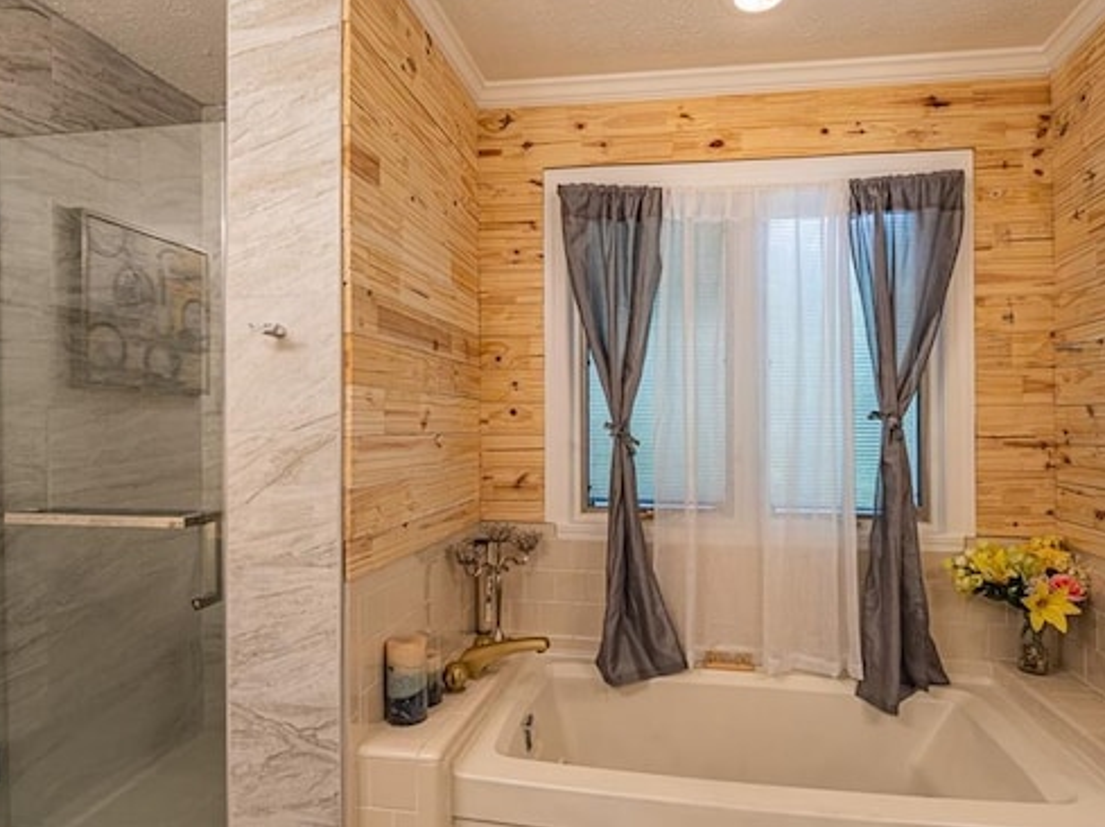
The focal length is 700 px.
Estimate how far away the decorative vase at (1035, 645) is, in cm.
207.3
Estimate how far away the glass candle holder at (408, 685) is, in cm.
166.6
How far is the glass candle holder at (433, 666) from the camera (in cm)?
184.0
